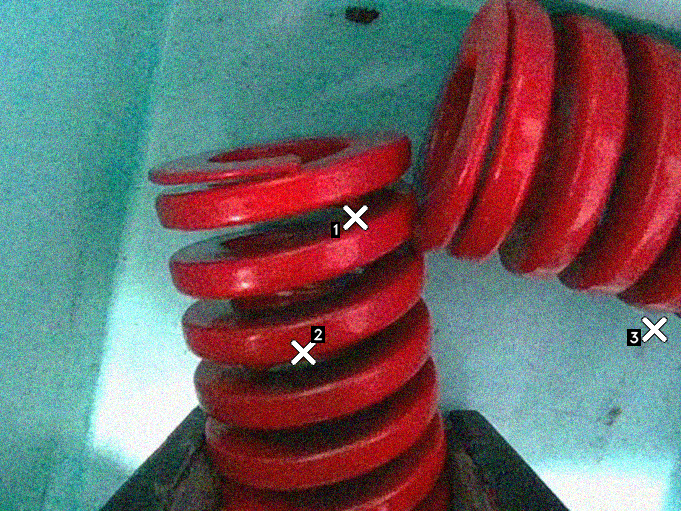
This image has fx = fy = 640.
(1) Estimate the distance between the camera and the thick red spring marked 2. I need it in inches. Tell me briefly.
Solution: Approximately 2.6 in.
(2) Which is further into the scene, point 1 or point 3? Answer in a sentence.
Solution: The more distant is point 3.
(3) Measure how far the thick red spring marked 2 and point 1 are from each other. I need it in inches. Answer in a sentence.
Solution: The distance is about 0.6 in.
